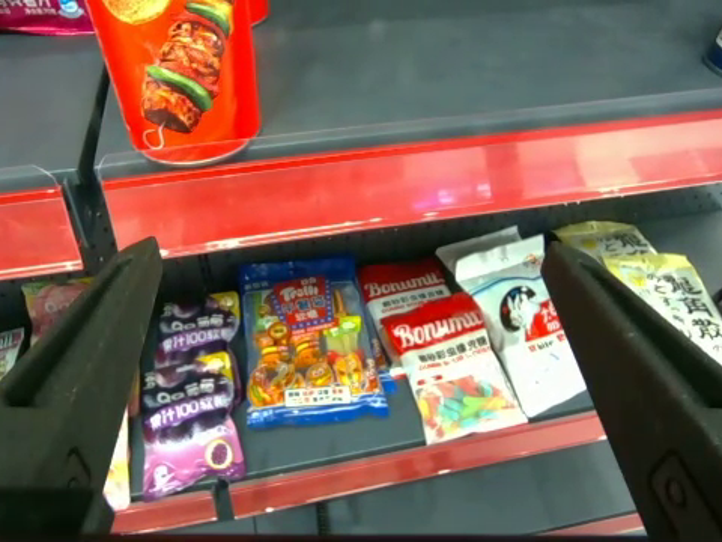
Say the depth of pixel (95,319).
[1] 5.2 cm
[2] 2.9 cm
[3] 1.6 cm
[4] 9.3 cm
[4] 9.3 cm
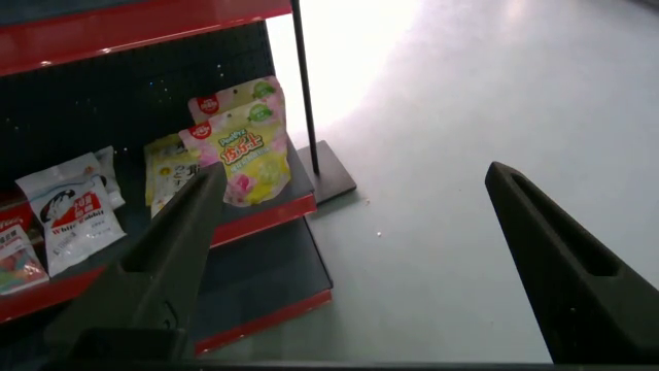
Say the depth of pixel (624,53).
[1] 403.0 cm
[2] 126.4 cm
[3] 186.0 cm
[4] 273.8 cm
[3] 186.0 cm
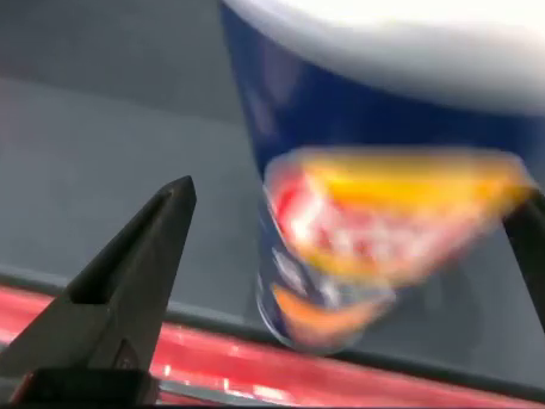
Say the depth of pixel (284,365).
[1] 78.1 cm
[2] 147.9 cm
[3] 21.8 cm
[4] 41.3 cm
[3] 21.8 cm
